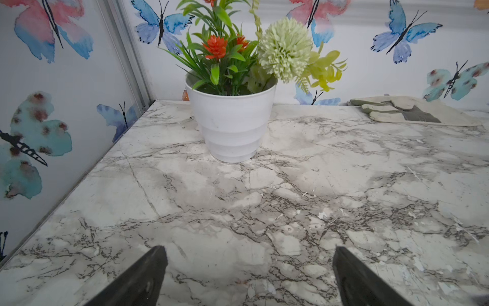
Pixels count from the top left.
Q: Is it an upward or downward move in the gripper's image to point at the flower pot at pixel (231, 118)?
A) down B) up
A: B
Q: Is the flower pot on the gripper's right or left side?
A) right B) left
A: B
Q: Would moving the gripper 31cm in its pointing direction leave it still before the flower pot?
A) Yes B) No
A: B
